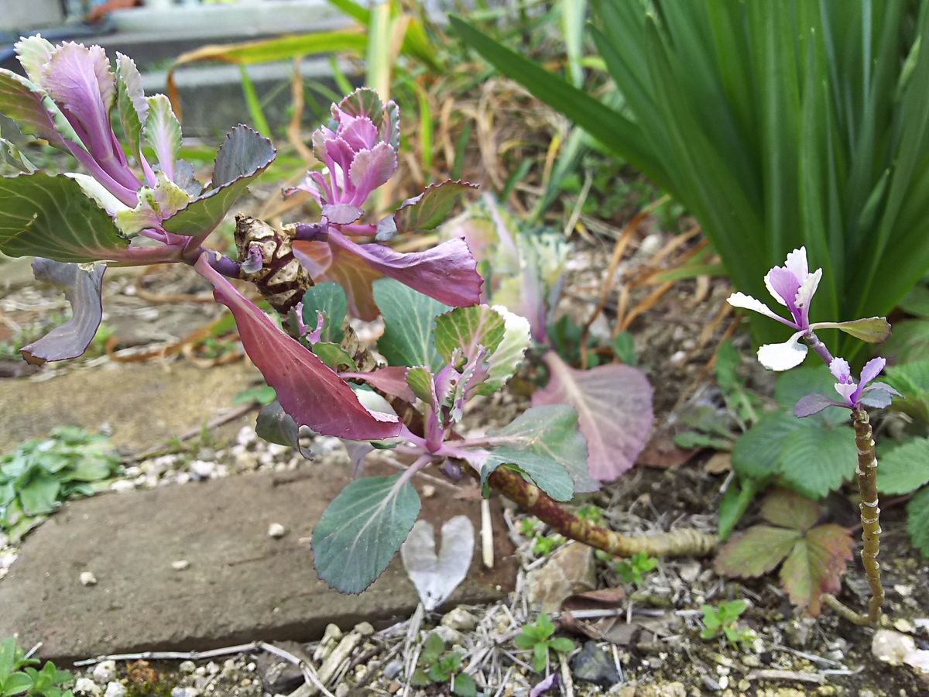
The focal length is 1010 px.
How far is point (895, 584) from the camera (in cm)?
58.1
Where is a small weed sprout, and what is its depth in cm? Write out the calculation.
Location: (543, 641)
Endpoints: (522, 629), (570, 652)
Span in the image = √((570 − 522)² + (652 − 629)²) = 53 px
True span ≈ 3.0 cm
Distance from the camera = focal length × true span / span in the image = 1010 × 3.0 / 53 = 57.2 cm
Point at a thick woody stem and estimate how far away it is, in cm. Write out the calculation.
Location: (414, 421)
Endpoints: (236, 238), (704, 554)
Span in the image = √((704 − 236)² + (554 − 238)²) = 565 px
True span ≈ 29.9 cm
Distance from the camera = focal length × true span / span in the image = 1010 × 29.9 / 565 = 53.4 cm
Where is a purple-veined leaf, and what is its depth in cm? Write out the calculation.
Location: (298, 372)
Endpoints: (196, 268), (382, 438)
Span in the image = √((382 − 196)² + (438 − 268)²) = 252 px
True span ≈ 10.9 cm
Distance from the camera = focal length × true span / span in the image = 1010 × 10.9 / 252 = 43.7 cm
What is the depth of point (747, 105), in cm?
64.6
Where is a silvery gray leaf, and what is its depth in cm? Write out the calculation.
Location: (440, 565)
Endpoints: (423, 606), (455, 516)
Span in the image = √((455 − 423)² + (606 − 516)²) = 96 px
True span ≈ 5.9 cm
Distance from the camera = focal length × true span / span in the image = 1010 × 5.9 / 96 = 62.1 cm
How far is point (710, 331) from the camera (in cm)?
79.3
